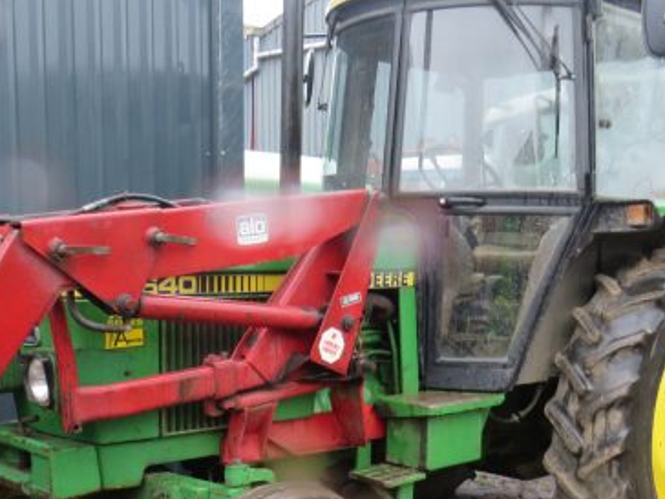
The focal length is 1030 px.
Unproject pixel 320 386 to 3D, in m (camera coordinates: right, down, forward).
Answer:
(-0.04, 0.50, 3.73)

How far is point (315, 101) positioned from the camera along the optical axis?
5.34 m

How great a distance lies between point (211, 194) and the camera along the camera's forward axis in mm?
5888

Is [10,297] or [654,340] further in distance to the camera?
[654,340]

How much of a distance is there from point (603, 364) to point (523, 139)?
926 mm

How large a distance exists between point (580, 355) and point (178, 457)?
5.26 feet

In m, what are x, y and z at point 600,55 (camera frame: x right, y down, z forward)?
(1.05, -0.76, 4.25)

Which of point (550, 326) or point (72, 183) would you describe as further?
point (72, 183)

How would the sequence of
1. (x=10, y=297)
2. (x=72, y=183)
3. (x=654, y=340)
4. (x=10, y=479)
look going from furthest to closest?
(x=72, y=183), (x=654, y=340), (x=10, y=479), (x=10, y=297)

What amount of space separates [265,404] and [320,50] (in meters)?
1.97

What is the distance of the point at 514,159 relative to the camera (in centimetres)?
413

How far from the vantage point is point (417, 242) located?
411 cm

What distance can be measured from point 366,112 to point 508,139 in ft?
1.93

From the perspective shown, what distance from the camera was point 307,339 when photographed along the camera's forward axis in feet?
11.8

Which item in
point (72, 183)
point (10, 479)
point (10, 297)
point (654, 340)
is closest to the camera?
point (10, 297)

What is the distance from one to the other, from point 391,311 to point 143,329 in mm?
1016

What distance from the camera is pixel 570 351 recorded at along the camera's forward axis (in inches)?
160

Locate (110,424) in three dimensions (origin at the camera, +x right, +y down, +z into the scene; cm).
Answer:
(-74, 58, 334)

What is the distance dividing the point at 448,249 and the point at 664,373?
1036 mm

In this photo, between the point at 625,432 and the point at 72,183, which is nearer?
the point at 625,432

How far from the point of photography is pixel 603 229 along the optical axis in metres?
4.12

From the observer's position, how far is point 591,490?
3865mm

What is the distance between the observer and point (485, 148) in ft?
13.6
